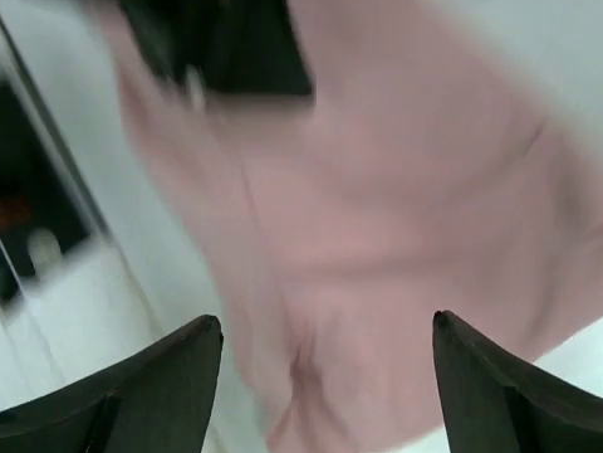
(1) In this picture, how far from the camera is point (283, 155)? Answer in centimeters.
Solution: 37.8 centimeters
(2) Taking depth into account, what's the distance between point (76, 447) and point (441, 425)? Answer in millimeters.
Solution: 306 millimeters
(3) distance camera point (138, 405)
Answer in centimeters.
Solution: 9.2 centimeters
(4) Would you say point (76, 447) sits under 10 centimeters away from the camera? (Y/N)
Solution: Y
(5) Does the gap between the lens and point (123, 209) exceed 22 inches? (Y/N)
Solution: N
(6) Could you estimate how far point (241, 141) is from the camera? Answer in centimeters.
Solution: 38.7 centimeters
